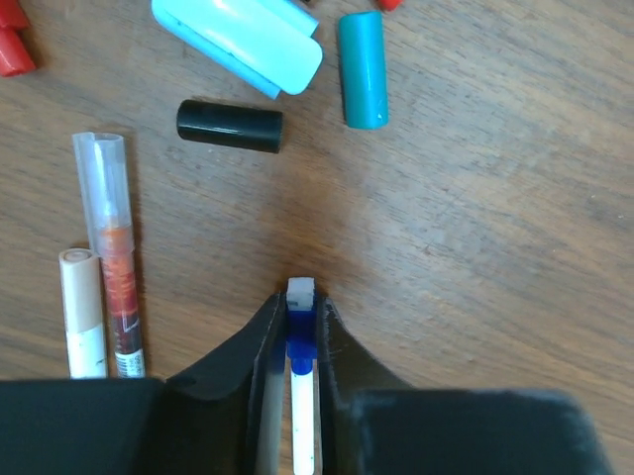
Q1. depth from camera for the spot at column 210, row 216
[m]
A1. 0.135

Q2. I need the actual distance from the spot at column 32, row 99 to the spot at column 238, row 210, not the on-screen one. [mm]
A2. 71

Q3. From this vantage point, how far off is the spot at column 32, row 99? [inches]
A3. 4.6

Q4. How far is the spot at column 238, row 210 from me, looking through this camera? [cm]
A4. 13.4

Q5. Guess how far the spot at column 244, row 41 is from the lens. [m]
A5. 0.096

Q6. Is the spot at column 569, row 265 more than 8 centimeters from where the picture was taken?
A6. Yes

